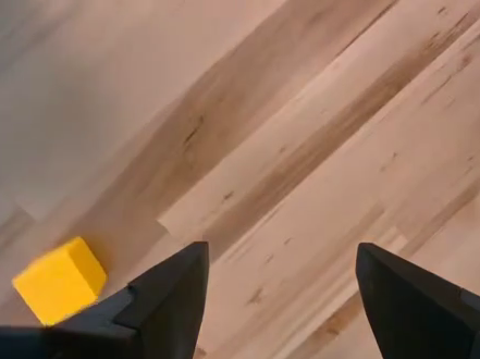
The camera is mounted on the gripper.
Estimate depth: the cube seen at [60, 283]. -> 7.0 in.
For the cube seen at [60, 283], what's the left/right correction for the gripper? -> 4.3 in left to line up with the cube seen at [60, 283].
